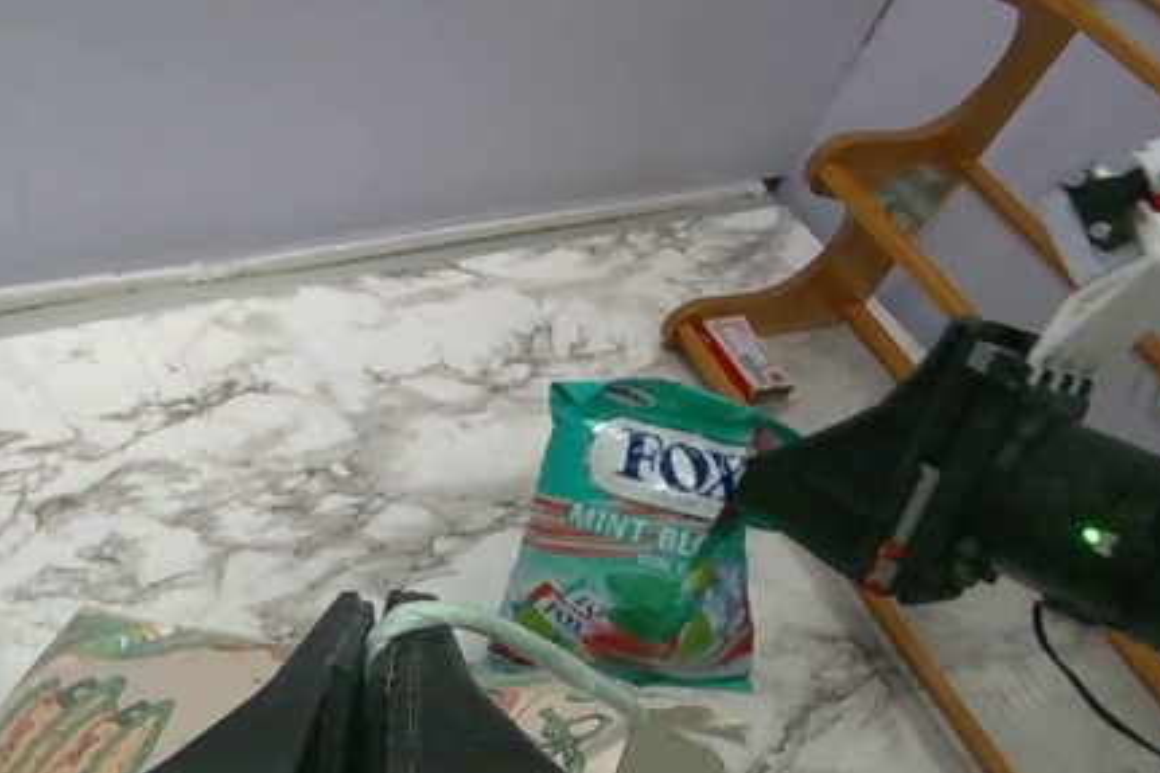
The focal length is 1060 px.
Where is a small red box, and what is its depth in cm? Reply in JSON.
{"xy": [738, 354], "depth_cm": 71.8}
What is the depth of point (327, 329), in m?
0.668
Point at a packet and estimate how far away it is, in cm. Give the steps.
Pixel: (647, 531)
Endpoints: (531, 504), (747, 552)
Size in the image = √((747 - 531)² + (552 - 504)²) = 221 px
Real size ≈ 9.3 cm
Depth = focal length × real size / size in the image = 1060 × 9.3 / 221 = 44.6 cm
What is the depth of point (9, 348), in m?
0.591
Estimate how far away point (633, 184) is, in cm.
85.0
